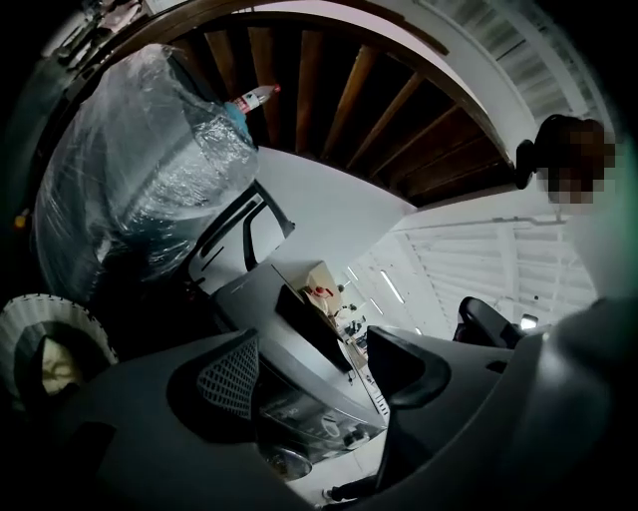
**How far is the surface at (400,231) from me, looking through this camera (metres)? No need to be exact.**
Looks like 2.15m.

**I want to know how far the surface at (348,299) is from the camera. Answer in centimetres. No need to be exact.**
Close to 545cm.

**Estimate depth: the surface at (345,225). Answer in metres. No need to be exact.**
Estimated at 1.63m.

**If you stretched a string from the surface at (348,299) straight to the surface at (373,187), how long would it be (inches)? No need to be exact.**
Somewhere around 183in.

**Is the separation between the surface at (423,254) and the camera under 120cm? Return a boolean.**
False

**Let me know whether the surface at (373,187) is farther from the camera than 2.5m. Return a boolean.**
False

